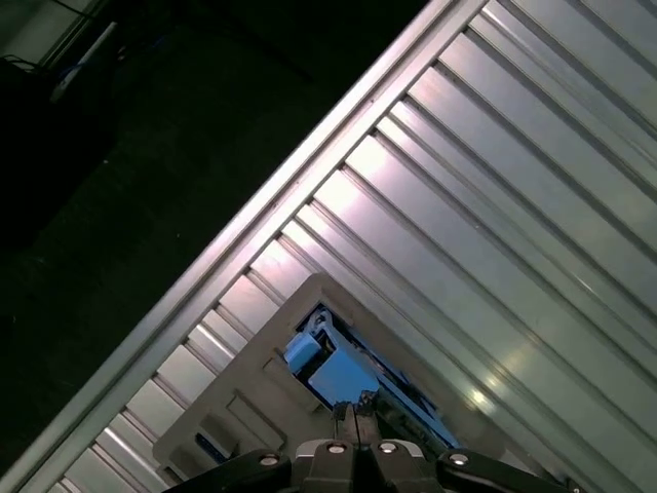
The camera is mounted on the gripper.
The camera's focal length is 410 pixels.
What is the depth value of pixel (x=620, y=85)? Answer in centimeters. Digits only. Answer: 33.8
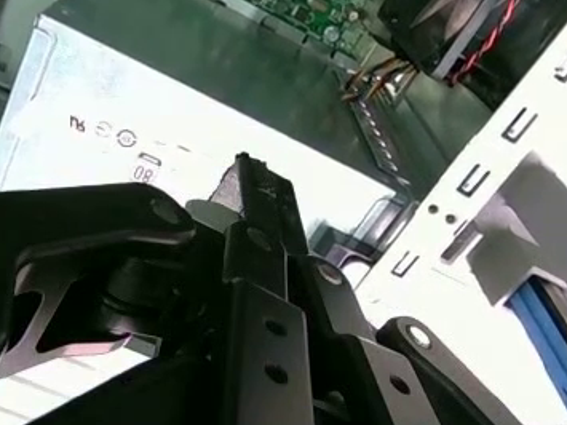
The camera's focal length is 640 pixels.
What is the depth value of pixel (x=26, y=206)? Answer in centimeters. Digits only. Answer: 9.8
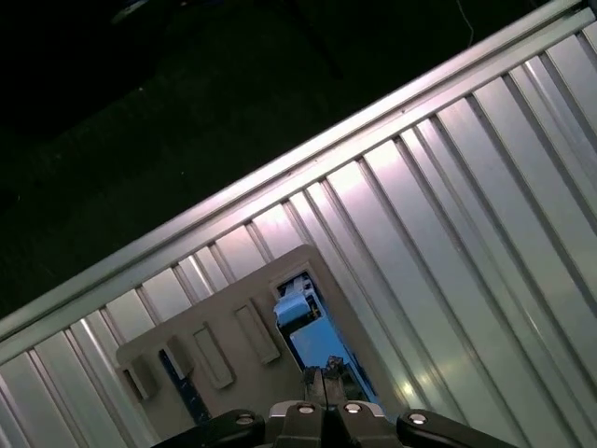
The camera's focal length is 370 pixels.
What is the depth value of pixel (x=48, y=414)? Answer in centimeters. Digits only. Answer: 34.1
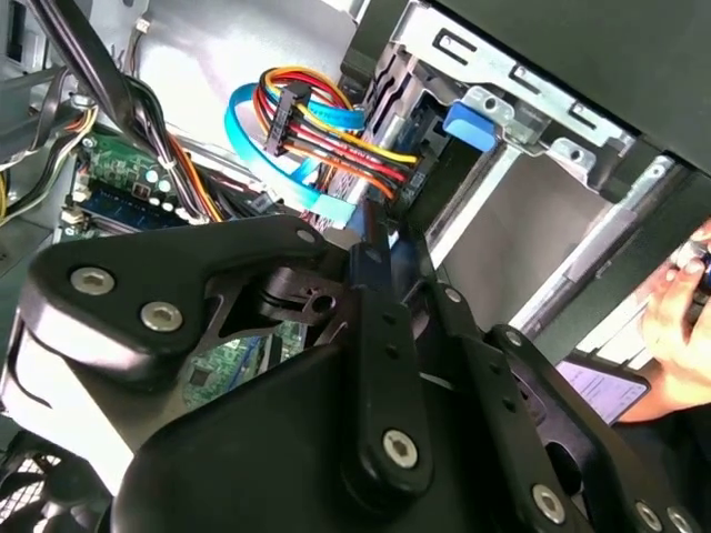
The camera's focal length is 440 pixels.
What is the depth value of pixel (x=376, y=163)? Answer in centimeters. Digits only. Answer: 14.7
